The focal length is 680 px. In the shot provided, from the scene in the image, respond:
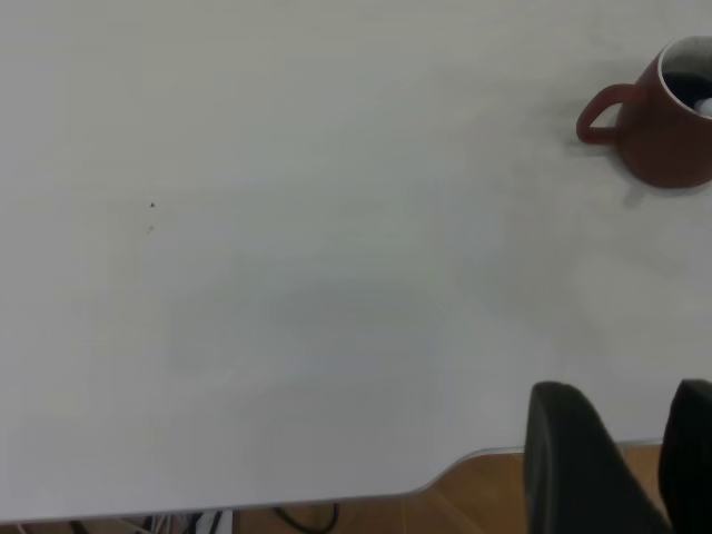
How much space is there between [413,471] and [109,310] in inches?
9.86

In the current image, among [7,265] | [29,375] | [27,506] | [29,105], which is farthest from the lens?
[29,105]

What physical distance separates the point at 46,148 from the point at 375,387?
0.341 metres

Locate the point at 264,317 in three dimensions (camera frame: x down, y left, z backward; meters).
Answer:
(0.032, 0.074, -0.505)

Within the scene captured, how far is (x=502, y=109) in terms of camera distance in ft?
1.917

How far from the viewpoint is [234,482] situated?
1.494 feet

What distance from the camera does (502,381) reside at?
1.582 ft

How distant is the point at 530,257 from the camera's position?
20.61 inches

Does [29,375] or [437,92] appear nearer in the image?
[29,375]

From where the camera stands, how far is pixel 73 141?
0.575m

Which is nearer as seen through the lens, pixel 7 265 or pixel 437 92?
pixel 7 265

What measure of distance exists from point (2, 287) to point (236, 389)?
19.9 cm

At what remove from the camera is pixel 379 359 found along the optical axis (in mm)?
490

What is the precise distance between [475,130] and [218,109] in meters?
0.220

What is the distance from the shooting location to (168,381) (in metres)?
0.485

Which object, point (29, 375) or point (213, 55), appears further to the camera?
point (213, 55)

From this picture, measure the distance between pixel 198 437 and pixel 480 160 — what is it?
0.308m

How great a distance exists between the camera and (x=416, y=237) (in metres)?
0.532

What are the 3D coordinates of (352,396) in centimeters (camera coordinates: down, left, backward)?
(8.6, 0.8, -47.8)

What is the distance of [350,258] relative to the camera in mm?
525

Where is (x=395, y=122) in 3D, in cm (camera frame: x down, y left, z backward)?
(-13.0, -2.7, -58.0)

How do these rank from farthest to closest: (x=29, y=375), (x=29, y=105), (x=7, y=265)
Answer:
(x=29, y=105)
(x=7, y=265)
(x=29, y=375)

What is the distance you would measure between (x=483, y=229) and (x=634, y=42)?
240mm
